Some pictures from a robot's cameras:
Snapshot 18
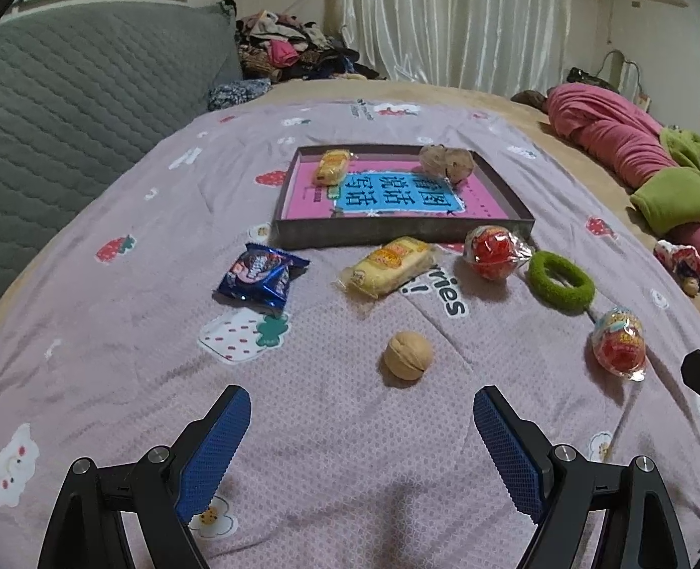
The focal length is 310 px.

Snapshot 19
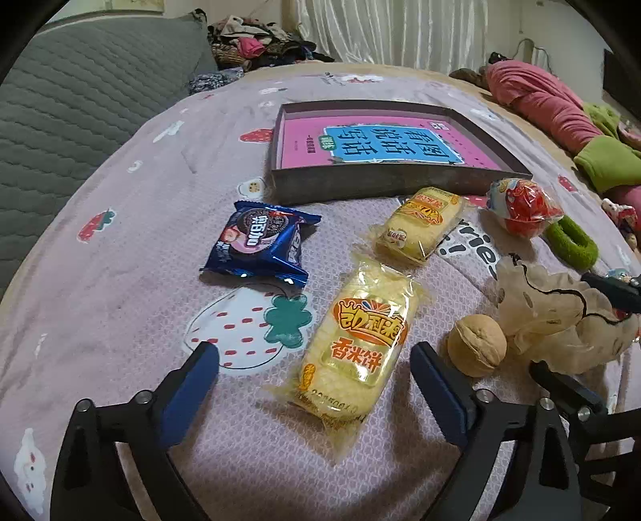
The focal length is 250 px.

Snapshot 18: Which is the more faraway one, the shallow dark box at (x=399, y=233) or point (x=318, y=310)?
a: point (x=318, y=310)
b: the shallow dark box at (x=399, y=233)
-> b
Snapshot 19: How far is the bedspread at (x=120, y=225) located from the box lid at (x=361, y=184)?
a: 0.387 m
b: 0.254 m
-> b
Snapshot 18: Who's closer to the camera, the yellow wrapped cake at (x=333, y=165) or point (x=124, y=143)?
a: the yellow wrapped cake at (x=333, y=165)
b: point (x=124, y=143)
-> a
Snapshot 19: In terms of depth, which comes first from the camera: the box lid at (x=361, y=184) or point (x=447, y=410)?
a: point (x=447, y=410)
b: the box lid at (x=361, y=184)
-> a
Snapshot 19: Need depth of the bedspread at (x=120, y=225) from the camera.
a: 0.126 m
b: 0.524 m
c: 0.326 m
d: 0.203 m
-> d
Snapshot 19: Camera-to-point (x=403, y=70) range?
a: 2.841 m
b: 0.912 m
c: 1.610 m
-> b
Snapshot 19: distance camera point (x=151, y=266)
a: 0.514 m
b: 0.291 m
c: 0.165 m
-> c
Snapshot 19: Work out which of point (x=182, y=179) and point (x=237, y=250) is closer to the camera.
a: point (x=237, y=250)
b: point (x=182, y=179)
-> a
